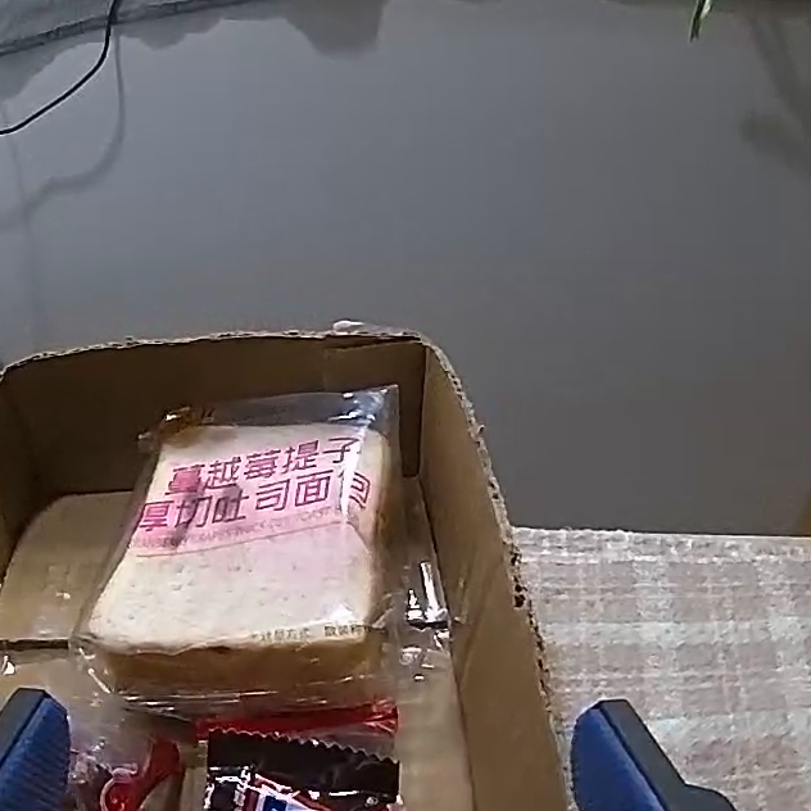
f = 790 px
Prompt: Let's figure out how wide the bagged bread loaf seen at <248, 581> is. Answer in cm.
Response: about 7.9 cm

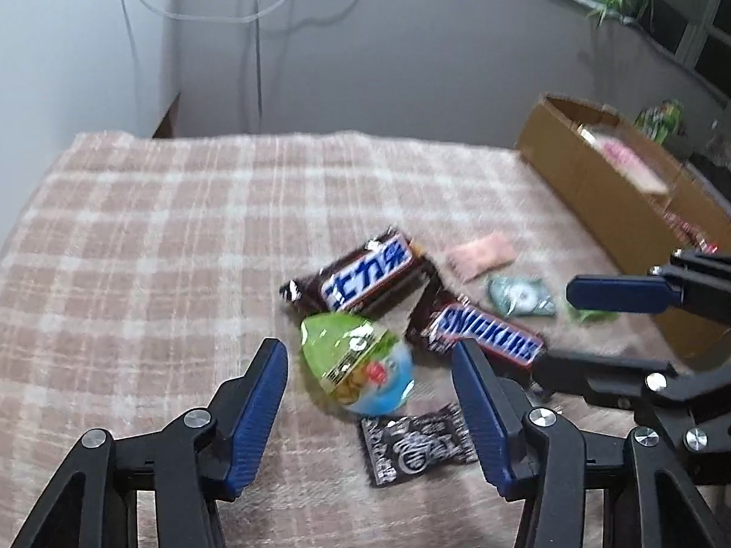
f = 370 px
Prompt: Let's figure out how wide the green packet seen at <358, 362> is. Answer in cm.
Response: about 5.1 cm

